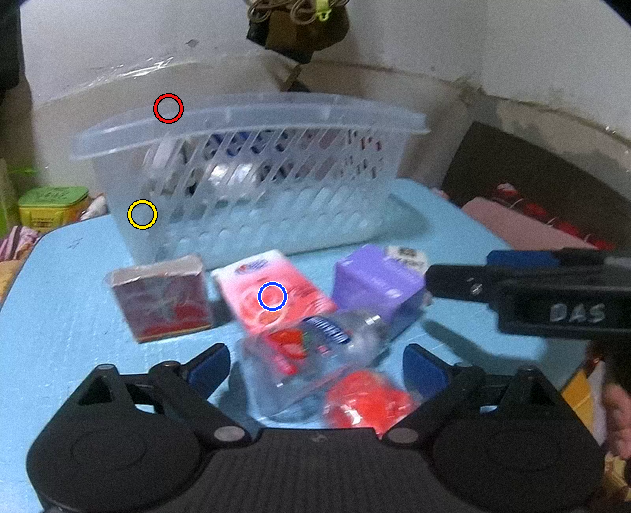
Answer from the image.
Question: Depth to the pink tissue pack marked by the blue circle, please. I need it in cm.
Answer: About 17.0 cm from the camera.

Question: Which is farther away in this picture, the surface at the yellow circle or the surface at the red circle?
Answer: the surface at the red circle

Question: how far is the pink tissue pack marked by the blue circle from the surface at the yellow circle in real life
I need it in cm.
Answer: It comes to 10.8 cm.

